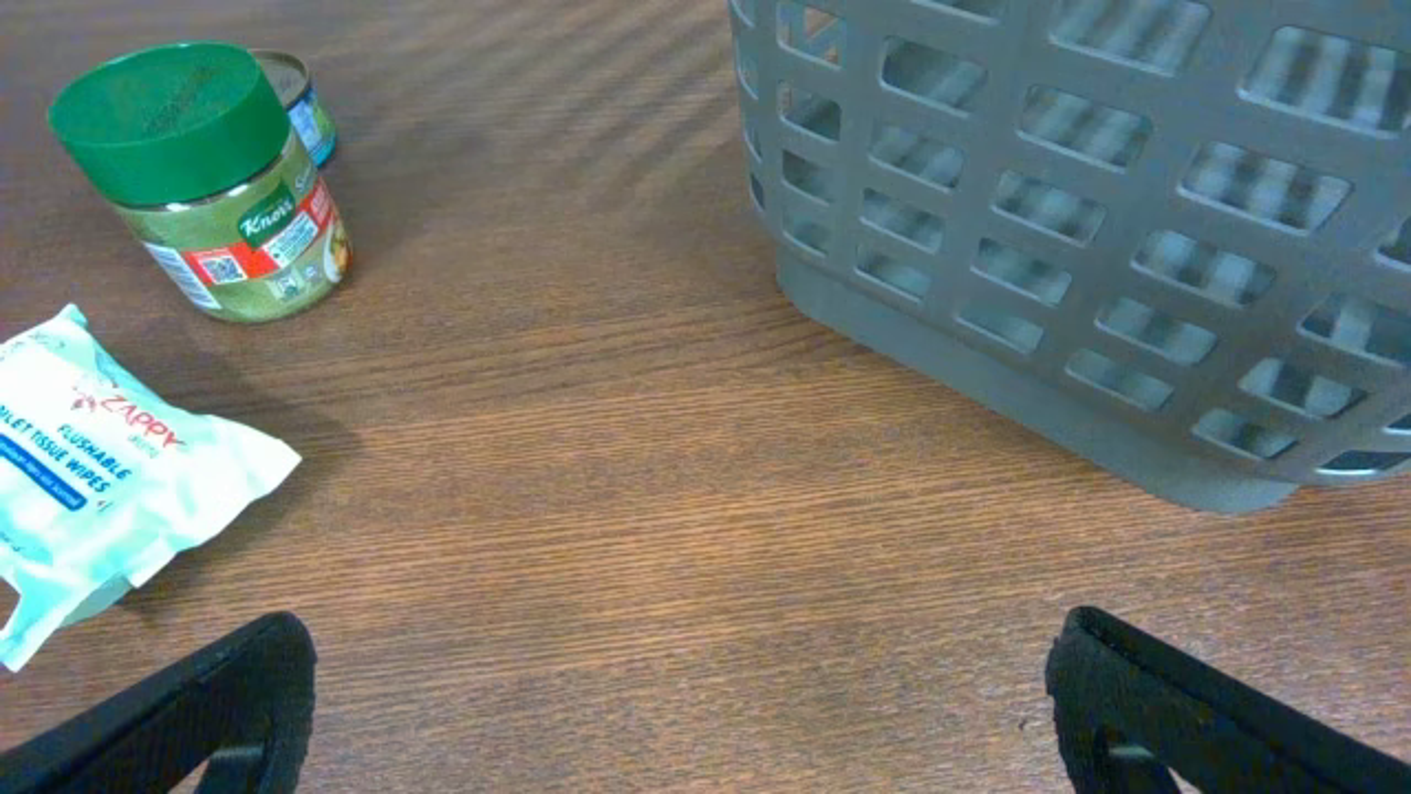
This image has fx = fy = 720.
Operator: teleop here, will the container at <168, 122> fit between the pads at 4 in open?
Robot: Yes.
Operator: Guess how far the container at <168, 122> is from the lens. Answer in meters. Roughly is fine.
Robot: It's 0.23 m away.
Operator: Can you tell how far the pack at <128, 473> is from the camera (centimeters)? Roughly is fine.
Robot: Its depth is about 21 cm.
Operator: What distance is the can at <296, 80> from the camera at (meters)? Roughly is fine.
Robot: About 0.34 m.
